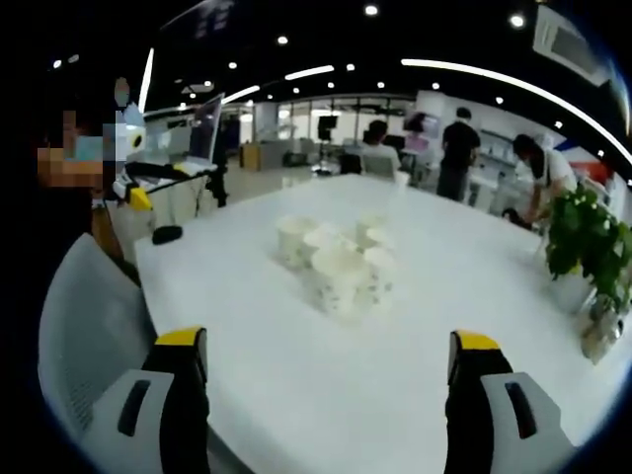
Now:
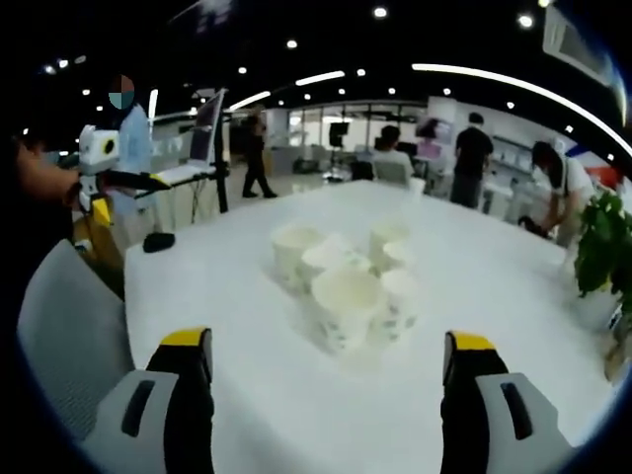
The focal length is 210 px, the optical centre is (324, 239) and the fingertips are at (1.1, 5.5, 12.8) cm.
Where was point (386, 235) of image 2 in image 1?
[370, 222]
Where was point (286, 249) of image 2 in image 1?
[288, 234]
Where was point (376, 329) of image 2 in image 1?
[362, 294]
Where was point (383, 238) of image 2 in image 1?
[367, 224]
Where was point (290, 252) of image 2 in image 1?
[291, 237]
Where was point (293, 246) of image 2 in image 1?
[294, 232]
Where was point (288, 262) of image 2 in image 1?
[290, 245]
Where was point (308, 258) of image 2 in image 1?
[308, 239]
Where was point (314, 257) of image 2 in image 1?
[312, 239]
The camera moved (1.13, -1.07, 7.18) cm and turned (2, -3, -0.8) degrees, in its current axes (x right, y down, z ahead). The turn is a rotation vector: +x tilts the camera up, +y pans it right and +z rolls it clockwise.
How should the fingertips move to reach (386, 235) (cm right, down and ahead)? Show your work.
Same point in image 1: (370, 222)
Lens distortion: small
Corrected for the turn = (370, 222) rotated by (-2, 3, 0.8) degrees = (382, 230)
Disparity in y = 230 - 235 = -5 px, too small to triangulate
Depth: about 32.8 cm
Right of the camera: about 10.0 cm
Down from the camera: about -0.6 cm
Offset = (right, down, depth) - fingertips = (10.0, -0.6, 32.8) - (1.1, 5.5, 12.8) = (8.9, -6.1, 20.0) cm
Is that point where the fingertips would close? no
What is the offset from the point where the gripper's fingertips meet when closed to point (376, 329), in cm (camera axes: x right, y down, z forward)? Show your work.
Same point in image 1: (362, 294)
Lens distortion: too large to triangulate
Depth: about 23.6 cm
Right of the camera: about 6.5 cm
Down from the camera: about 11.1 cm
Offset = (right, down, depth) - fingertips = (6.5, 11.1, 23.6) - (1.1, 5.5, 12.8) = (5.4, 5.6, 10.8) cm
Is that point where the fingertips would close? no
